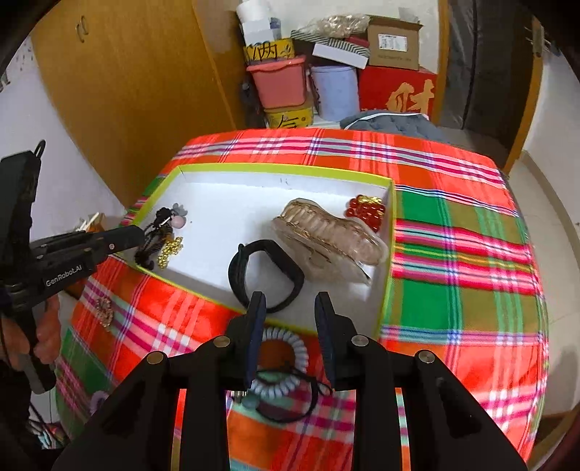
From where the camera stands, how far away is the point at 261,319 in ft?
0.338

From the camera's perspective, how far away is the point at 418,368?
0.194 ft

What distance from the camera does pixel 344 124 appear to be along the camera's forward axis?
0.805 metres

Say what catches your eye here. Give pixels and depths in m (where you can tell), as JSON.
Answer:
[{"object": "gold bead bracelet", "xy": [170, 250]}, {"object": "pale blue coil hair tie", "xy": [287, 362]}, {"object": "black band", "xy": [267, 274]}, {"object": "small gold brooch", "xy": [105, 308], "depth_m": 0.200}, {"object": "red bead bracelet", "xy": [365, 212]}]

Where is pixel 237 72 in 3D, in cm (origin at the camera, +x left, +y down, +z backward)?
(18.5, -62.4, -62.4)

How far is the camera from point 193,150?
0.365 m

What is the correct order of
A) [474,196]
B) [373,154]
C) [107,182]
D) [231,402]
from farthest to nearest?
[107,182] → [373,154] → [474,196] → [231,402]

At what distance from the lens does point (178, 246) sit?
229mm

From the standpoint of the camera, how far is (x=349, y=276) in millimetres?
138

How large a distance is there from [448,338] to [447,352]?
0.012 metres

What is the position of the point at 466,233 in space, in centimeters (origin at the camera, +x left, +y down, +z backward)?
(-18.7, -1.0, -17.9)

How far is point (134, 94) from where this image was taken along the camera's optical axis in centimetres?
49.0

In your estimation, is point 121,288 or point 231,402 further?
point 121,288

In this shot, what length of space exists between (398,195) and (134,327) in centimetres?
32.2

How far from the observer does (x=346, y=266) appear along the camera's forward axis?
13.8 centimetres

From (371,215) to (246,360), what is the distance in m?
0.159

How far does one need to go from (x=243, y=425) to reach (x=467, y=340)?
190 millimetres

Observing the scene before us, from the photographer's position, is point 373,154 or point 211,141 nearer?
point 373,154
